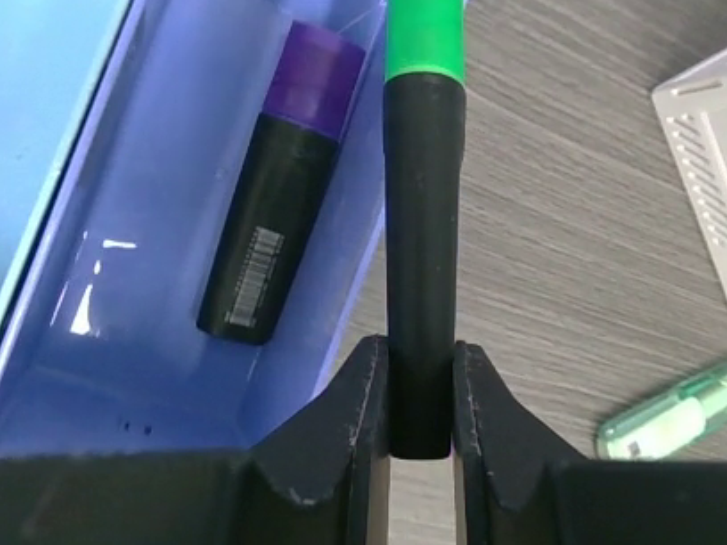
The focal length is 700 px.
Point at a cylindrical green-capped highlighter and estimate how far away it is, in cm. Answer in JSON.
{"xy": [421, 202], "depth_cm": 13.2}
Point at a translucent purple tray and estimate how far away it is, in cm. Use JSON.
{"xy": [132, 186], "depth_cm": 22.3}
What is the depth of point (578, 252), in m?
0.287
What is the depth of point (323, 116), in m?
0.224
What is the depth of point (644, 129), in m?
0.293
